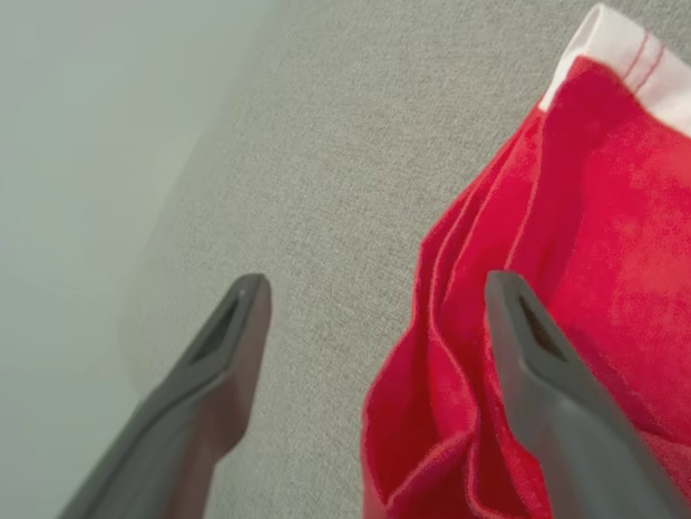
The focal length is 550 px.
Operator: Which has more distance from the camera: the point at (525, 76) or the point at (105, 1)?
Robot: The point at (105, 1).
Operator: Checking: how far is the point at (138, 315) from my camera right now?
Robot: 452 millimeters.
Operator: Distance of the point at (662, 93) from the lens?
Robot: 122 millimeters.
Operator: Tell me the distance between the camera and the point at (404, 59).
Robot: 299 millimeters.
